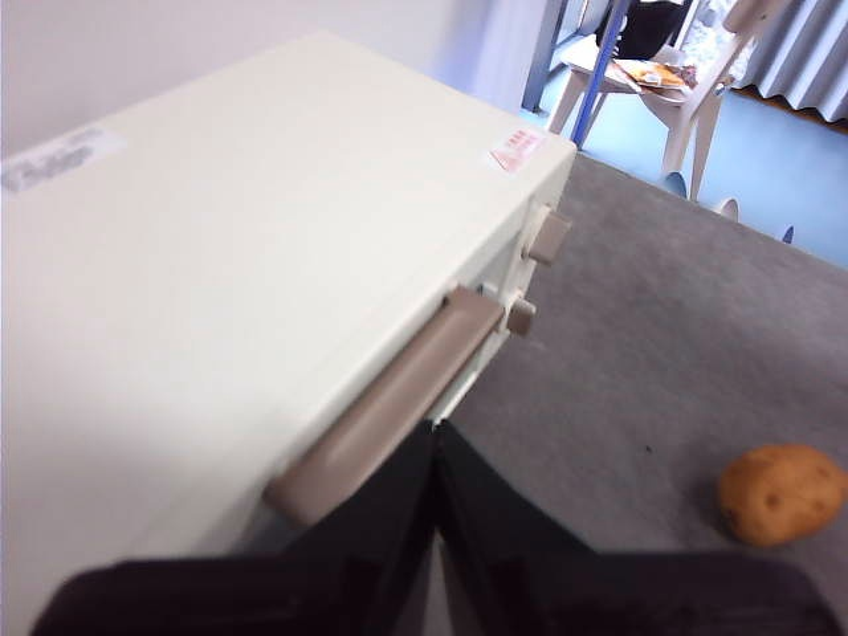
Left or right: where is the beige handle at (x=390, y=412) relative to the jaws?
Pretty sure it's left.
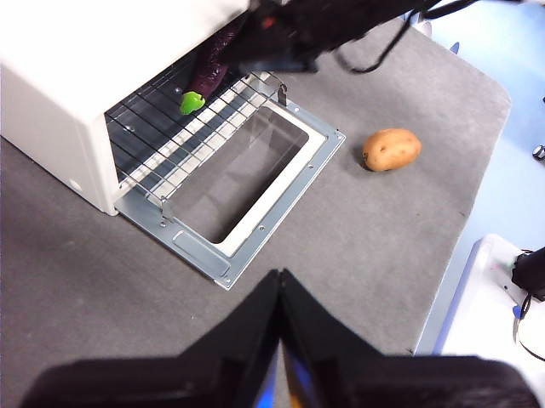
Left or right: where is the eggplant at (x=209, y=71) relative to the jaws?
Pretty sure it's left.
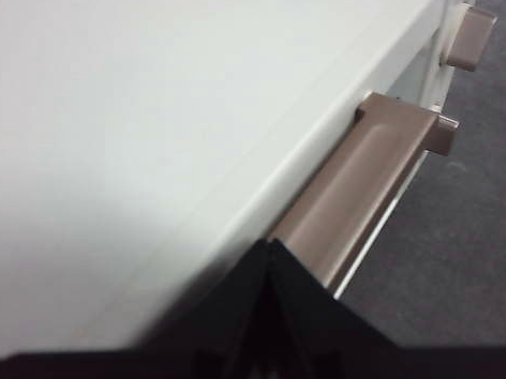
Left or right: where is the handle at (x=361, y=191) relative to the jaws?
Pretty sure it's right.
